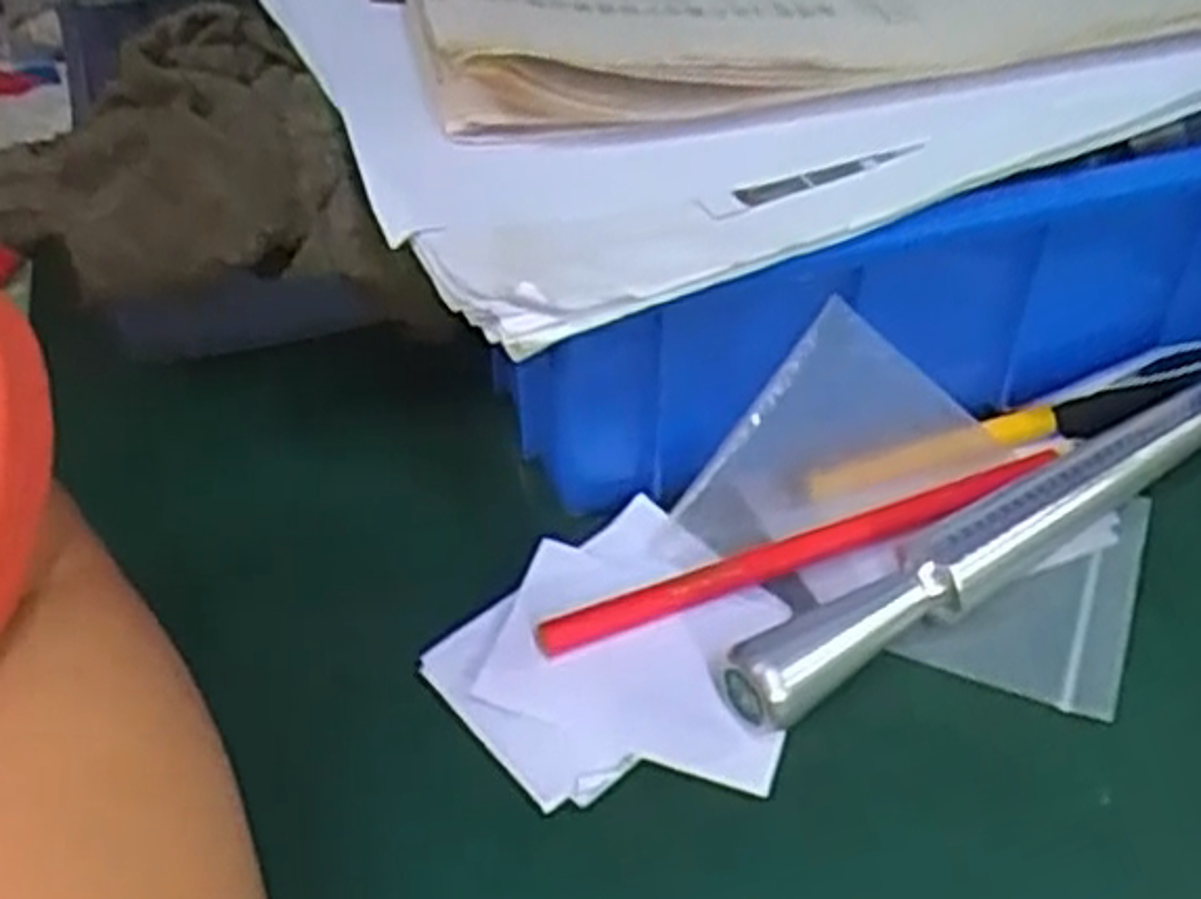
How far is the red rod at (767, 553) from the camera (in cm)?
34.5
